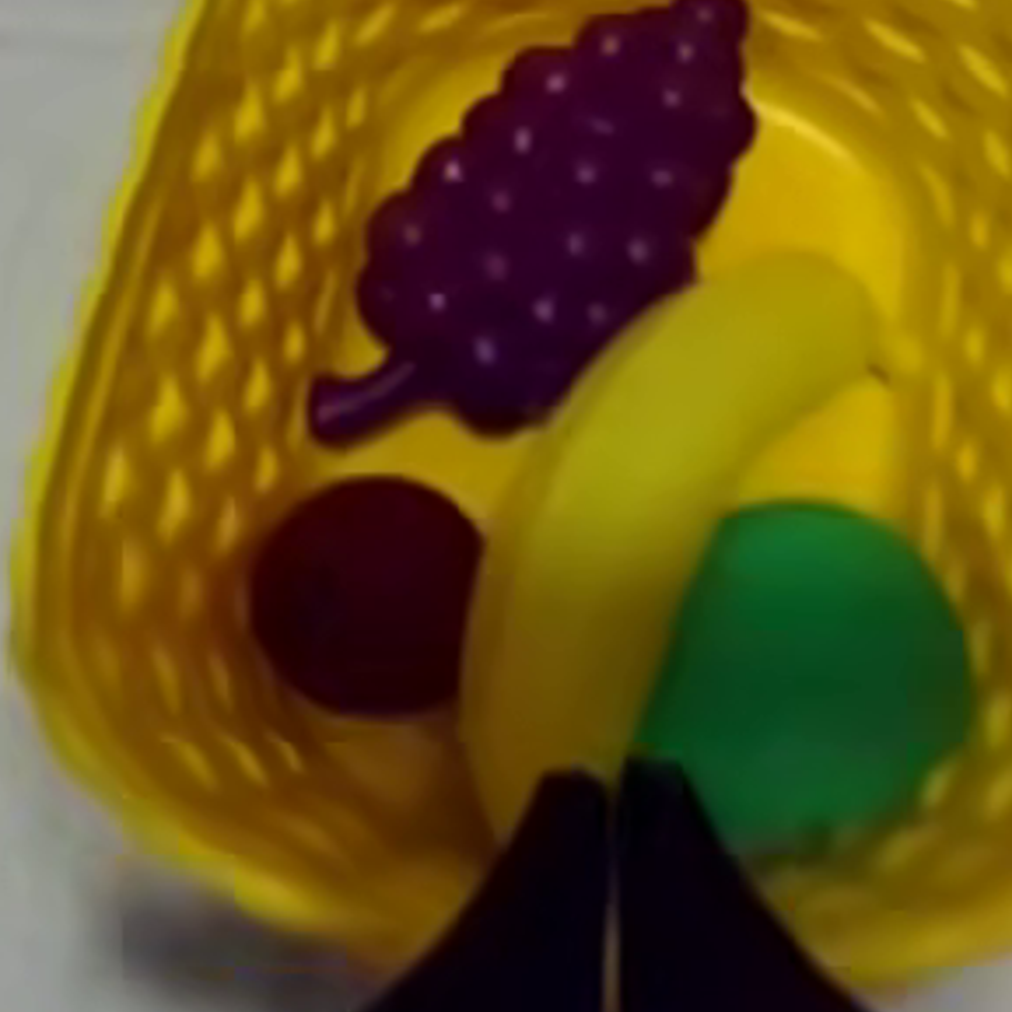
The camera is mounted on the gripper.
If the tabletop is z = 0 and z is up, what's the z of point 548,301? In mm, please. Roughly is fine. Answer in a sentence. Its height is 45 millimetres.
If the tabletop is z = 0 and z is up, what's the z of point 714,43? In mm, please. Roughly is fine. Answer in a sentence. It's 39 millimetres up.
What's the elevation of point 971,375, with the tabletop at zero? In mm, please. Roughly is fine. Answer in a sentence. It's 23 millimetres up.
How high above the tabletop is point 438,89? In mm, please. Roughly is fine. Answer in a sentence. Its height is 15 millimetres.
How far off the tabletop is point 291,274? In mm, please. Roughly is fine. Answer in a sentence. It's 40 millimetres up.
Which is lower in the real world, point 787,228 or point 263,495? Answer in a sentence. It's point 787,228.
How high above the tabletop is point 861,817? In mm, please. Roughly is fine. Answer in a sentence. Its height is 34 millimetres.
